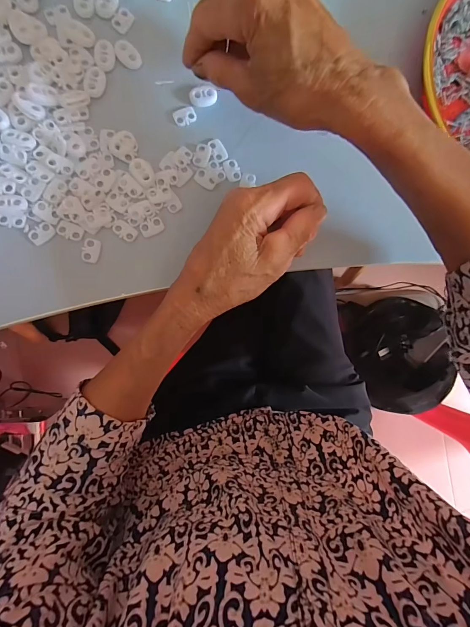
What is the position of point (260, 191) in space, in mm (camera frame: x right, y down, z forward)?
(17, -79, 216)

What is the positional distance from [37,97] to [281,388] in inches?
14.13

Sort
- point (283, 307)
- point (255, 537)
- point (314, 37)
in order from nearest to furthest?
point (314, 37) < point (255, 537) < point (283, 307)

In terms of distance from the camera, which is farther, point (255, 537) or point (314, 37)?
point (255, 537)

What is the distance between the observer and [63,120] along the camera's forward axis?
0.821 feet

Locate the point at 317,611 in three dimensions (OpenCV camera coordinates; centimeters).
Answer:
(4.2, 15.1, 17.0)

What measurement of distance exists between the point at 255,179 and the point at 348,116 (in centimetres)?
9.9

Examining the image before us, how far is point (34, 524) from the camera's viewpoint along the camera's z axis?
0.240 m

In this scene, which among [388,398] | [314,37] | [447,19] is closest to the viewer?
[314,37]

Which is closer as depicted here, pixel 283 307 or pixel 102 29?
pixel 102 29

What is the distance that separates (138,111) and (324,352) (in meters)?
0.342

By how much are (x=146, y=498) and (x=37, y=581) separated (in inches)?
4.75

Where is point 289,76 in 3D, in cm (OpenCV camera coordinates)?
(3.1, -13.5, 19.1)

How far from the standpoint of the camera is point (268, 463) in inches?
13.39

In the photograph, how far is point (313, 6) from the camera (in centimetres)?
18.7

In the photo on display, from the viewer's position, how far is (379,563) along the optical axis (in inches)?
7.95

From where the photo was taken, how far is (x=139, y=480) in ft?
1.112

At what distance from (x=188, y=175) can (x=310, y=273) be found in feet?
0.775

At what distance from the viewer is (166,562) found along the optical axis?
0.225 metres

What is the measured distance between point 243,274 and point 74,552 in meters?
0.224

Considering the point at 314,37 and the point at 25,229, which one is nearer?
the point at 314,37

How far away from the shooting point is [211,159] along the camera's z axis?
273mm

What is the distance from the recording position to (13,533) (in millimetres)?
237
